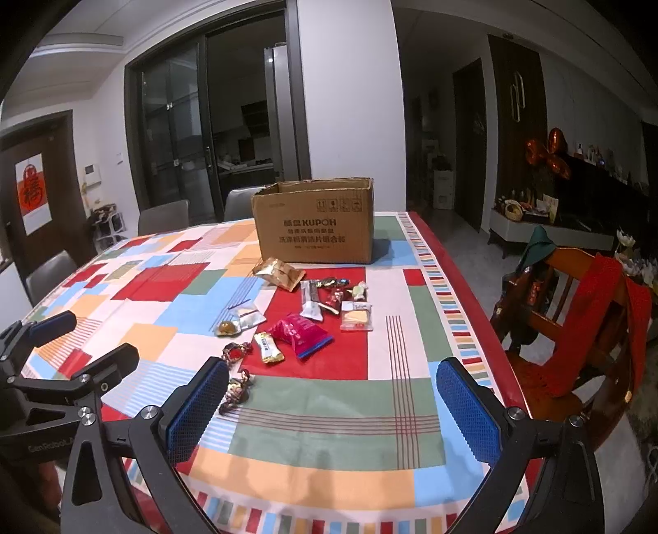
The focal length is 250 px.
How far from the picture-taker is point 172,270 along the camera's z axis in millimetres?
566

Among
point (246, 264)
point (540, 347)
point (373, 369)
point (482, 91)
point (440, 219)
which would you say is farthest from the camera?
point (440, 219)

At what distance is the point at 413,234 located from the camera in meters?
0.630

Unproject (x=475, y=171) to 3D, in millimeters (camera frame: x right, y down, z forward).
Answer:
(1720, -1342, 2499)

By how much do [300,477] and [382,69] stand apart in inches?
69.04

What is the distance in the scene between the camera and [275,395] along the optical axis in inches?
10.06

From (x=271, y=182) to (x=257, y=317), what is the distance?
3508 millimetres

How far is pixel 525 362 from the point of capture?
480 millimetres

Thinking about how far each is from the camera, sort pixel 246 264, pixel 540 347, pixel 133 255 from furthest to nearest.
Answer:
pixel 540 347, pixel 133 255, pixel 246 264

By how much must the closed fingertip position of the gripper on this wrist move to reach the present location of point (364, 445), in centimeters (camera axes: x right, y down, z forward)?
(2.8, 11.4, 7.0)

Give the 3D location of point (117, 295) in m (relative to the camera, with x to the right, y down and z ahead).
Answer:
(-0.553, 0.033, 0.475)

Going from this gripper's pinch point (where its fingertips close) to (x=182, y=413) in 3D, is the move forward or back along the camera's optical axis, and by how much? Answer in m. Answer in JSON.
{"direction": "back", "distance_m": 0.065}

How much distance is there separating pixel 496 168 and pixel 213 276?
8.722 ft

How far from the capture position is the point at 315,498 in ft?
0.511

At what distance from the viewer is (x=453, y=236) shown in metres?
2.538

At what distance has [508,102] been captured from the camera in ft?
4.981

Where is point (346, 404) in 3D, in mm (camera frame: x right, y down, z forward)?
(13, 126, 242)

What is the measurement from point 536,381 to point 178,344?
0.730 m

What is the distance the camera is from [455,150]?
299.1 centimetres

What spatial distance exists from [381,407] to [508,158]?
2703mm

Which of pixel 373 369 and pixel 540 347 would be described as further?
pixel 540 347

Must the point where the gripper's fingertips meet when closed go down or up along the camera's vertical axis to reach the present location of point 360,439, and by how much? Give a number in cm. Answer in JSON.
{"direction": "down", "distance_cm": 11.1}

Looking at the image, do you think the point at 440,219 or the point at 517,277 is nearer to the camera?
the point at 517,277

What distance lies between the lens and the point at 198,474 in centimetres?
16.7

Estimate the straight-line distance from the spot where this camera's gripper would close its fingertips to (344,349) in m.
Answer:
0.189

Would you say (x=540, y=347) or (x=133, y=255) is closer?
(x=133, y=255)

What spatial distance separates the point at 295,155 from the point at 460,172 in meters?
2.542
